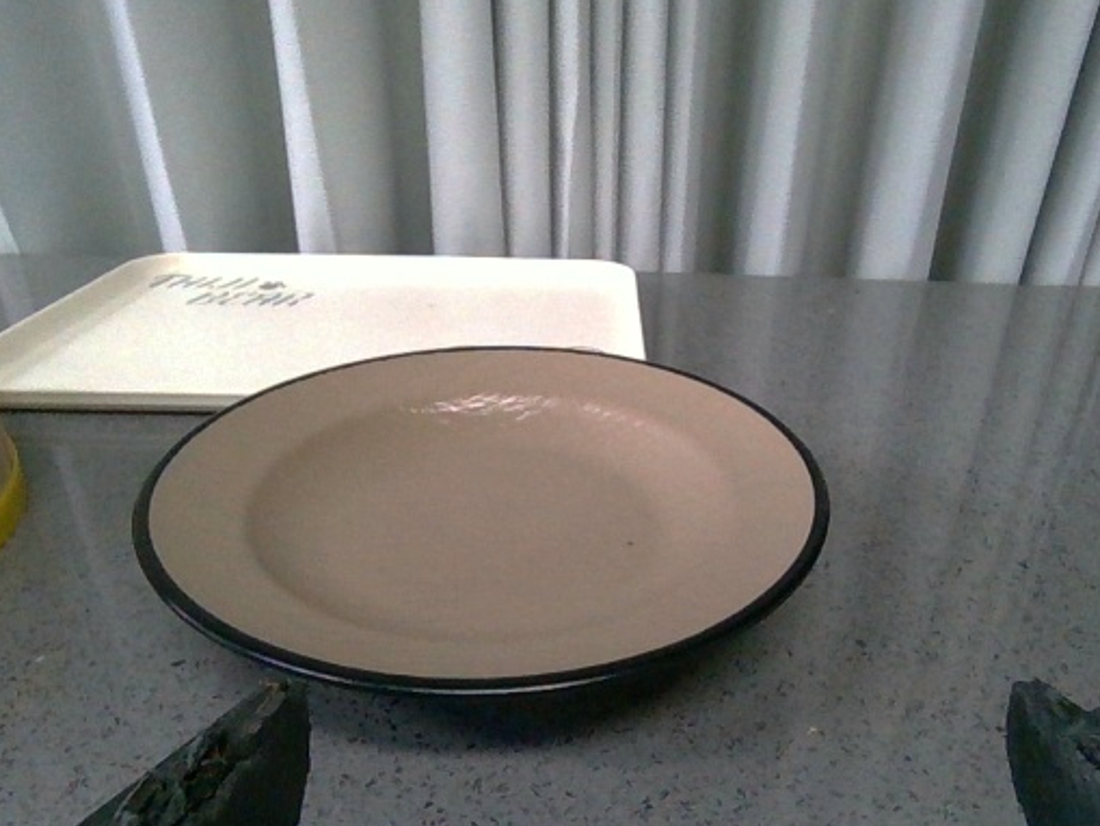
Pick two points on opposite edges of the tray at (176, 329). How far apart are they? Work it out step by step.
Real size: about 38.7 cm
Opposite edges: (5, 331), (640, 331)
Apparent size = 640 - 5 = 635 px
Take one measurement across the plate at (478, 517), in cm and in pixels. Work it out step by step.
Real size: about 21.1 cm
Opposite edges: (135, 521), (826, 521)
Apparent size = 826 - 135 = 691 px
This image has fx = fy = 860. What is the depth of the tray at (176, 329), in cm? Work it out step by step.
Depth = focal length * real size / apparent size = 860 * 38.7 / 635 = 52.4 cm
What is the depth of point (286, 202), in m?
0.72
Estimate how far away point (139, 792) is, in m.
0.08
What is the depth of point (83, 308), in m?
0.57
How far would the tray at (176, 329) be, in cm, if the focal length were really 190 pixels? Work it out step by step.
Depth = focal length * real size / apparent size = 190 * 38.7 / 635 = 11.6 cm
